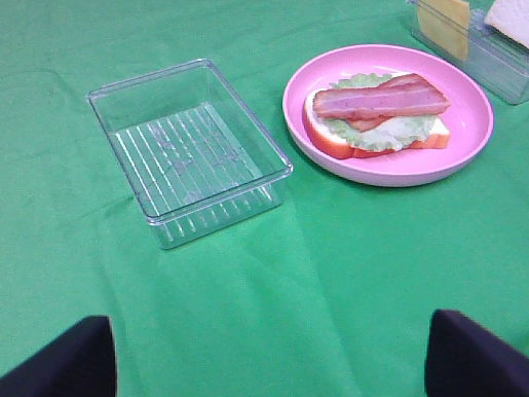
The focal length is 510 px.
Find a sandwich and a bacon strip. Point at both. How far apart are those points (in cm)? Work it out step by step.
Sandwich: pixel (372, 114), depth ≈ 50.5 cm
Bacon strip: pixel (407, 94), depth ≈ 52.1 cm
Gap across the image ≈ 4.5 cm
Depth gap = 52.1 − 50.5 = 1.6 cm
Distance = √(gap across the image² + depth gap²) = √(4.5² + 1.6²) = 4.8 cm
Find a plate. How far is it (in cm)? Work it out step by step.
Pixel: (468, 116)
Edges: (284, 115), (492, 115)
Size in pixels = 492 − 284 = 208 px
Real size ≈ 20.8 cm
Depth = focal length × real size ÷ size in pixels = 510 × 20.8 ÷ 208 = 51.0 cm
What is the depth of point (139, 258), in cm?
43.2
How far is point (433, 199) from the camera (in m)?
0.477
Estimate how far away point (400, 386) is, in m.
0.362
